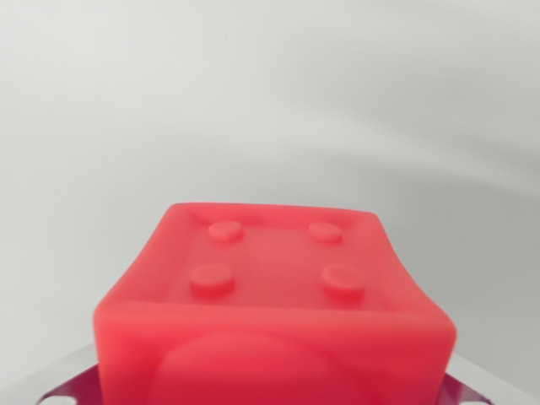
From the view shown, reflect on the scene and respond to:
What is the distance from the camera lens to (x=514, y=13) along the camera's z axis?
0.720ft

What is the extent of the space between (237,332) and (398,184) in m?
0.196

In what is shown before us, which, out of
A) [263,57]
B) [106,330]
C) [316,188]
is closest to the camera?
[106,330]

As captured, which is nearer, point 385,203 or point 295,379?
point 295,379

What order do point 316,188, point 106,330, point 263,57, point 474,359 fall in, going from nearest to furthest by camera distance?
point 106,330
point 263,57
point 316,188
point 474,359

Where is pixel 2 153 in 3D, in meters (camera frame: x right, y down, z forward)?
(-0.152, -0.028, 0.239)

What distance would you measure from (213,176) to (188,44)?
7.1 cm

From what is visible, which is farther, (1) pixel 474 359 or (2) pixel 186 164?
(1) pixel 474 359

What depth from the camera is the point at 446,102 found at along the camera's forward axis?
232 mm

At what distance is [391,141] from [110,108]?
0.507 ft

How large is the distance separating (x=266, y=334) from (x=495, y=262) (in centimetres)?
23.3

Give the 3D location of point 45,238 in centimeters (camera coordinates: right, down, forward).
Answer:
(-13.6, 2.0, 25.3)

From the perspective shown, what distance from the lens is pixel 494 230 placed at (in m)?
0.252

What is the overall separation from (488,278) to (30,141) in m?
0.276

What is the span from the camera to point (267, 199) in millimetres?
247

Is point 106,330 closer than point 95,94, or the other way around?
point 106,330

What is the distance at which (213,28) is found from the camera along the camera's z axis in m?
0.221

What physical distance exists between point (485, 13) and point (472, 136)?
63mm

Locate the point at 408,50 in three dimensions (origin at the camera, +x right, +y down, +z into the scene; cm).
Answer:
(6.9, -8.0, 22.4)

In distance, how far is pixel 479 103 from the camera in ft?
0.761

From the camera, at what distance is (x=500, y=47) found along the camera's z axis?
224 millimetres

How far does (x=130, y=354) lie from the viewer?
69 millimetres

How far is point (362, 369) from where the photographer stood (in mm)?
71
